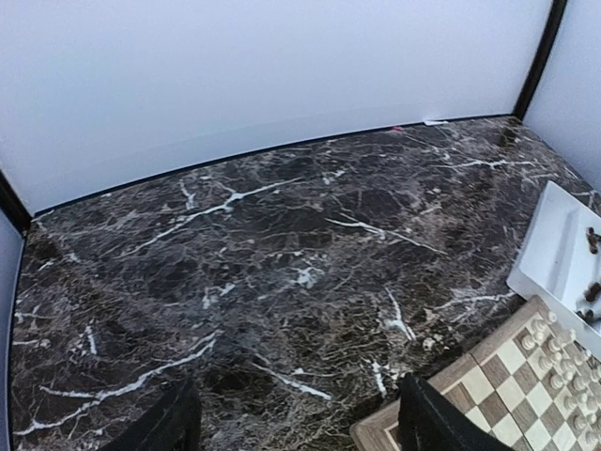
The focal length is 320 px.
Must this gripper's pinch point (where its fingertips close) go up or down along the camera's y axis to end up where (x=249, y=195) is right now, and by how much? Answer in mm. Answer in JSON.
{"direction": "up", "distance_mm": 98}

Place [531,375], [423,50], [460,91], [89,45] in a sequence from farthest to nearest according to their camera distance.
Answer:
[460,91]
[423,50]
[89,45]
[531,375]

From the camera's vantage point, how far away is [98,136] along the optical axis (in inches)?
16.50

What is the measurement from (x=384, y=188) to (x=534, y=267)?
0.26 m

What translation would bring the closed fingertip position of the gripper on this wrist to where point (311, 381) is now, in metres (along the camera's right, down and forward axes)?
(0.016, 0.098, 0.201)

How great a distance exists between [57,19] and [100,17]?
61 mm

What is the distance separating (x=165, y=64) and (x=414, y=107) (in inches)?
19.00

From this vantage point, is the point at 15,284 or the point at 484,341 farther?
the point at 15,284

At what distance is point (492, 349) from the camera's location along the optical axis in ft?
0.92

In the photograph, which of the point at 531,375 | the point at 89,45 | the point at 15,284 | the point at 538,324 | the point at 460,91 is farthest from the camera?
the point at 460,91

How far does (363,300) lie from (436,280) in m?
0.10

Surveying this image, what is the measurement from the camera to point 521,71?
0.62m

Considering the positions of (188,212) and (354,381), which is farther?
(188,212)

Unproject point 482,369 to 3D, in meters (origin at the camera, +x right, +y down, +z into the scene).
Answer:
(0.194, 0.146, 0.268)

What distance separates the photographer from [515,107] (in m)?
0.72

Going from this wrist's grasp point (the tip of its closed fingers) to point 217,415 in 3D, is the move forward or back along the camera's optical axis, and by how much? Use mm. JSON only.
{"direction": "forward", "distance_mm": 176}

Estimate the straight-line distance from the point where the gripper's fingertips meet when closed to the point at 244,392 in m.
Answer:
0.23

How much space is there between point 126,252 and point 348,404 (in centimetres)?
32.8

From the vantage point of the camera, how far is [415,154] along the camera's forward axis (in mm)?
534

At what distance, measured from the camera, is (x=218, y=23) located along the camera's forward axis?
1.222 feet

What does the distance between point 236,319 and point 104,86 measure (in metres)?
0.36

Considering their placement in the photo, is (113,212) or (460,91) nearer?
(113,212)

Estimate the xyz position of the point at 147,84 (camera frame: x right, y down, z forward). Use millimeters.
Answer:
(-205, -202, 396)

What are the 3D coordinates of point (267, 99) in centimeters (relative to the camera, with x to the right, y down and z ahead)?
(-4.0, -20.4, 48.8)

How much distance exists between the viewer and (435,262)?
387 mm

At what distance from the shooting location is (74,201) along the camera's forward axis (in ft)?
1.51

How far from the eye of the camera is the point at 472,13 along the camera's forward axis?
469 millimetres
